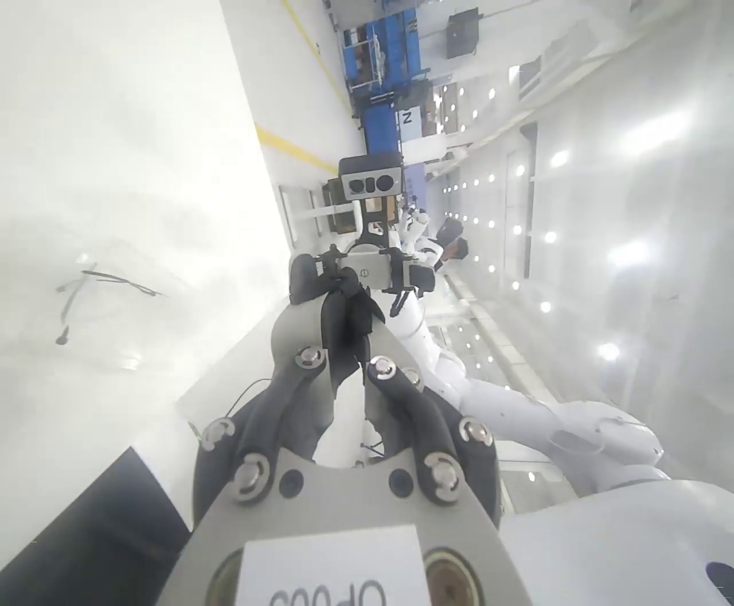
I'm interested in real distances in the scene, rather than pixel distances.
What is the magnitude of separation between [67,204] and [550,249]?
6.17 m

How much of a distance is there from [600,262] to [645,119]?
1.91m

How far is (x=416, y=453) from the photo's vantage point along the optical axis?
0.07 meters

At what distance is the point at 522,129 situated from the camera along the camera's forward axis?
5.15 m

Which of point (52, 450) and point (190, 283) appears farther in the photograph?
point (190, 283)

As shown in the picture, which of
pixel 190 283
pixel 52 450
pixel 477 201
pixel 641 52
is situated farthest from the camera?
pixel 477 201

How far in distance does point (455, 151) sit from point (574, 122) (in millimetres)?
2194

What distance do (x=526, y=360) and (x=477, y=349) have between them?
0.93 metres

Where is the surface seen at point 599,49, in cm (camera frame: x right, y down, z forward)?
(336.2, -343.4, 348.4)

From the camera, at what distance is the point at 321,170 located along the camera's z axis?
293.6cm

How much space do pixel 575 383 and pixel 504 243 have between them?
3.09 metres

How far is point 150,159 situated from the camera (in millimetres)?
299

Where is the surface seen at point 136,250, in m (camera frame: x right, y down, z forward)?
(-0.232, -0.054, 0.273)

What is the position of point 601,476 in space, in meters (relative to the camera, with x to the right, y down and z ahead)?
(0.362, 0.254, 0.372)

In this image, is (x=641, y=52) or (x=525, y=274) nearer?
(x=641, y=52)

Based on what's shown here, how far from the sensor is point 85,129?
23.9cm

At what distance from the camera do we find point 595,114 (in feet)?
12.96

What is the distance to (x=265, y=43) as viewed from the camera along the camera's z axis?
196.2 centimetres

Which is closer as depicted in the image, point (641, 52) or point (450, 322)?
point (641, 52)

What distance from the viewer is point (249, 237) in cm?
47.1

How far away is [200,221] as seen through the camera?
36.5 cm

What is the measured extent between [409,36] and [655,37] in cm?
322.7

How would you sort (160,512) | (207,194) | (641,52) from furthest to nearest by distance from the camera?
(641,52)
(160,512)
(207,194)
